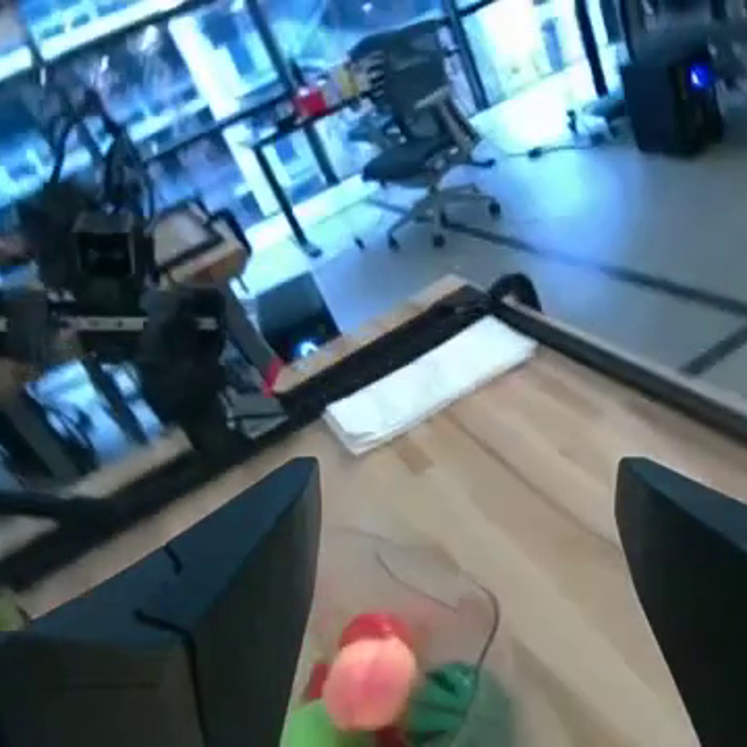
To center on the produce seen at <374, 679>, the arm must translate left.
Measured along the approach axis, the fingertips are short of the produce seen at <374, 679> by 20.8 cm.
